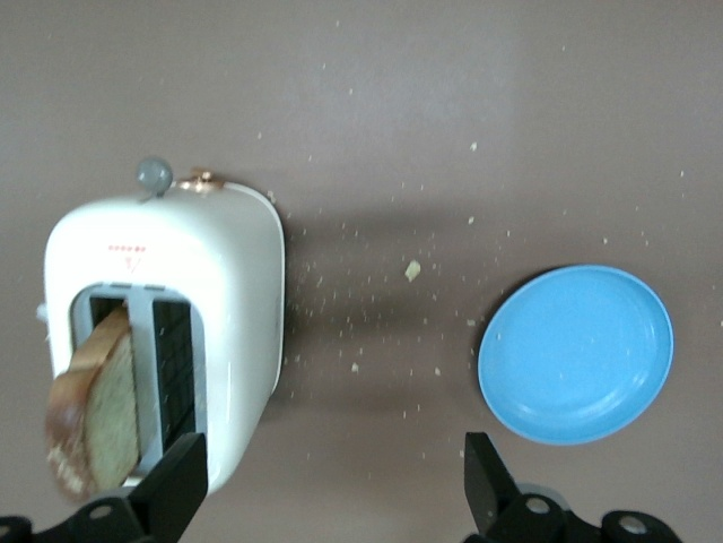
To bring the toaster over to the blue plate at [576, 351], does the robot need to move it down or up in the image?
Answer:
down
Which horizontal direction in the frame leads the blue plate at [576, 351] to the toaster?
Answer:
left
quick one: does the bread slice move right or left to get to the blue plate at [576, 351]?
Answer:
right
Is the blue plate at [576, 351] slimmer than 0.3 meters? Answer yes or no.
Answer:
yes
